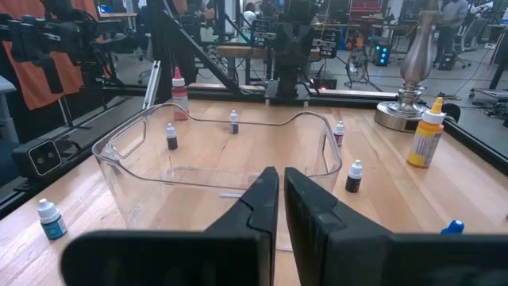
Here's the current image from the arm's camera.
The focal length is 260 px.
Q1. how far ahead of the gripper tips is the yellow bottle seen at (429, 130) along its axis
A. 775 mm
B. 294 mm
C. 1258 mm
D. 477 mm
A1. B. 294 mm

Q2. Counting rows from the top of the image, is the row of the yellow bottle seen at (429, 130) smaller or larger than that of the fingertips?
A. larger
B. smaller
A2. B. smaller

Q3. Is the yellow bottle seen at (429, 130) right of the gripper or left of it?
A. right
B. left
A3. A. right

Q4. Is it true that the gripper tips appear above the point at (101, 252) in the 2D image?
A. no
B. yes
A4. B. yes

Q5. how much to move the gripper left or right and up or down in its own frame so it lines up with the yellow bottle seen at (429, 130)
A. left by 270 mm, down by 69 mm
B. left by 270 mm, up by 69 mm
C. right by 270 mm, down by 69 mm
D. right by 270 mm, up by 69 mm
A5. C. right by 270 mm, down by 69 mm

